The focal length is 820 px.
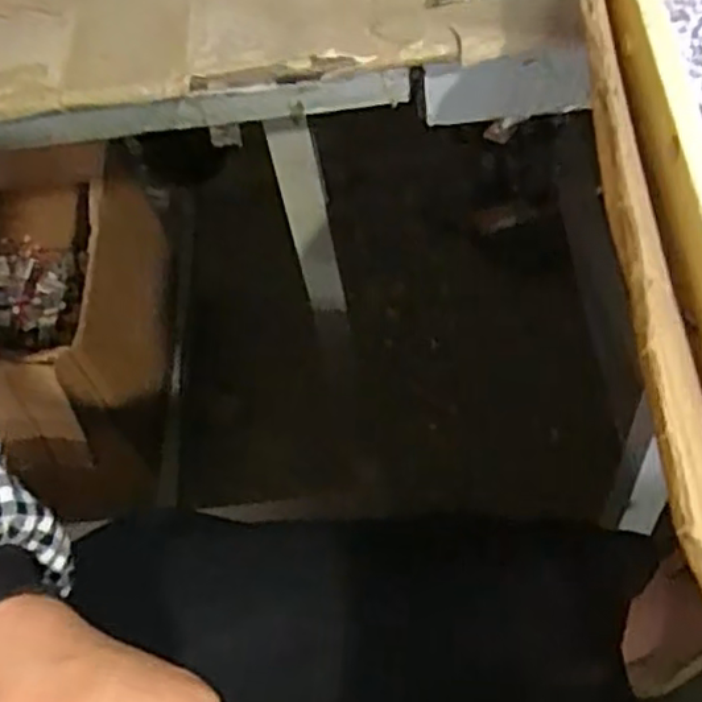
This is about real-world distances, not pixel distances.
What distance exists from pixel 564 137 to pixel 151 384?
0.669m

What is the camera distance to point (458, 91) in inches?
14.91

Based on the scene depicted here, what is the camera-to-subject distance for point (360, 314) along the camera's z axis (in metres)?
1.224

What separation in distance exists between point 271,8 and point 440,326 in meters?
0.827

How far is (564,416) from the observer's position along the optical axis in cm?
108.2

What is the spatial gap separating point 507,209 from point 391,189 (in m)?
0.216

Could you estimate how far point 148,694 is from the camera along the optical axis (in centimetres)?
25.6

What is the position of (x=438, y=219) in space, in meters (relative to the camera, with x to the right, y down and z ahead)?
(0.141, -0.207, 1.258)

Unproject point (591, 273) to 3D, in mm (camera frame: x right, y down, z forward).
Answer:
(389, -126, 1273)

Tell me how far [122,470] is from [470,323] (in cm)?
53.9

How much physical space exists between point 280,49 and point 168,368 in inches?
31.96

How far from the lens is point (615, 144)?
256mm

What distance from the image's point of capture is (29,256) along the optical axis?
117.6 centimetres

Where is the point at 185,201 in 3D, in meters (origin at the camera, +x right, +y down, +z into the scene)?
(-0.253, -0.238, 1.301)

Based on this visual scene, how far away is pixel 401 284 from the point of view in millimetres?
1200

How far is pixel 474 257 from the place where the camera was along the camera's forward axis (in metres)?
1.184

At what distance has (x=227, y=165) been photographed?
4.049ft
